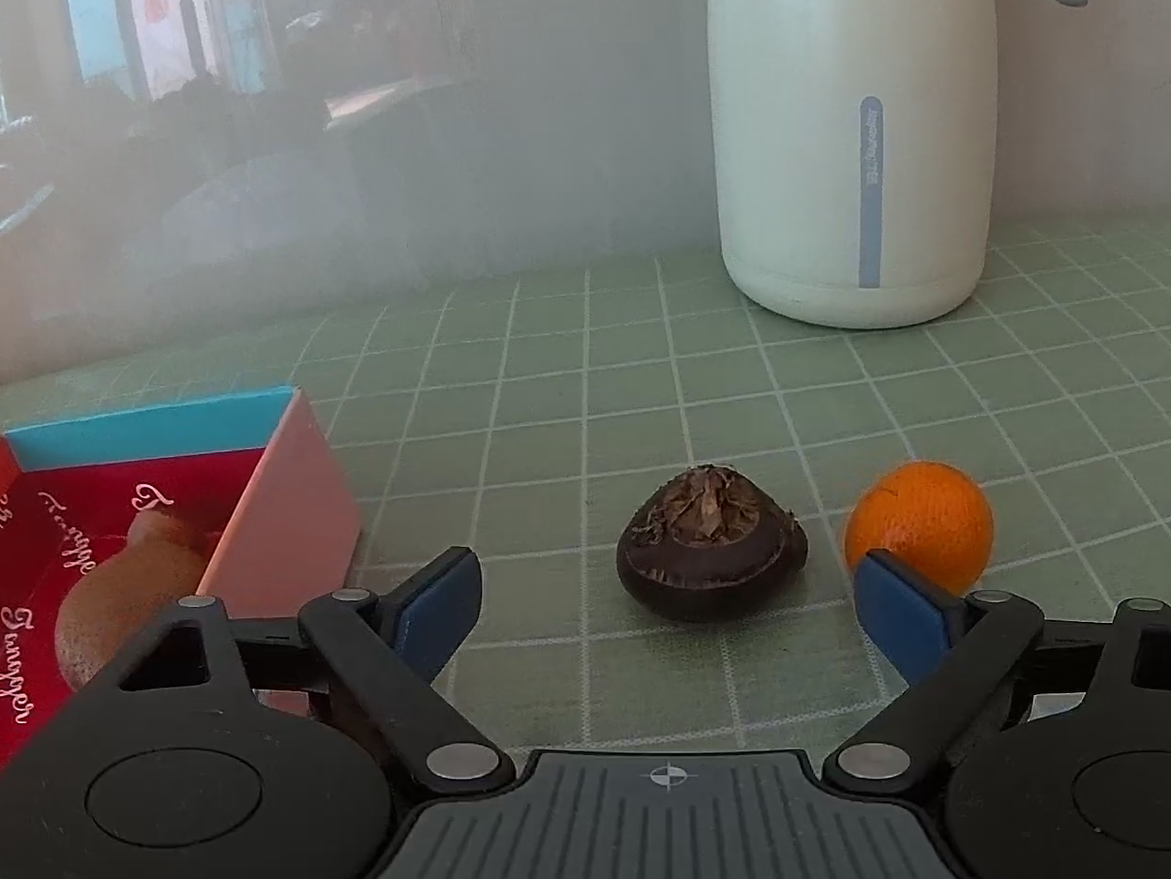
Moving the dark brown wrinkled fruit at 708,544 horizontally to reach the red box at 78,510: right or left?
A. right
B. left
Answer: B. left
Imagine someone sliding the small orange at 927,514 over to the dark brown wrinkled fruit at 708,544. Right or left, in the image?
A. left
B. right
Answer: A. left
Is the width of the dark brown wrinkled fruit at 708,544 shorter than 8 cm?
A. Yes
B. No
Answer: A. Yes
